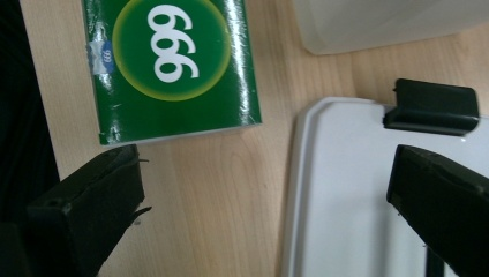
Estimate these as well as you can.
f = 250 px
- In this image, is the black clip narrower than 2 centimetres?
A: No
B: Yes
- A
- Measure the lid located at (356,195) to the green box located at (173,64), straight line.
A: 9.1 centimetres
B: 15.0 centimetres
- B
